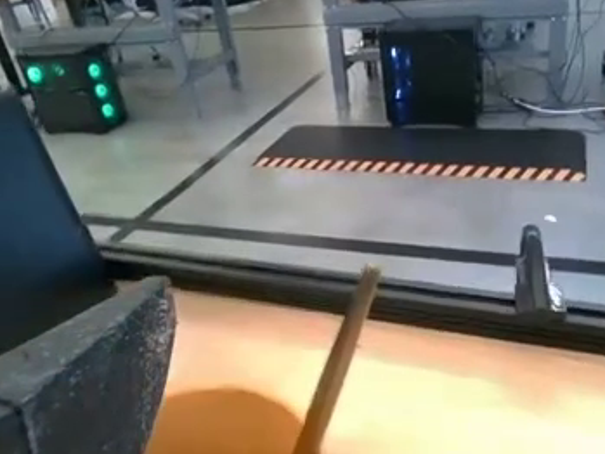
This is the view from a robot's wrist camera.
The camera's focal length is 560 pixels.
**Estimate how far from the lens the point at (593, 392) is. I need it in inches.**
10.5

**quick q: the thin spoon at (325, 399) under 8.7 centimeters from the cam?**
No

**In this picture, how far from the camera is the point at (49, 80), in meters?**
3.193

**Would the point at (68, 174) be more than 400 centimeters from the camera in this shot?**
No

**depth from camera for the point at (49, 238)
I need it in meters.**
0.358

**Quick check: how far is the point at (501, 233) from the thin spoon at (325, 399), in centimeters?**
178.3

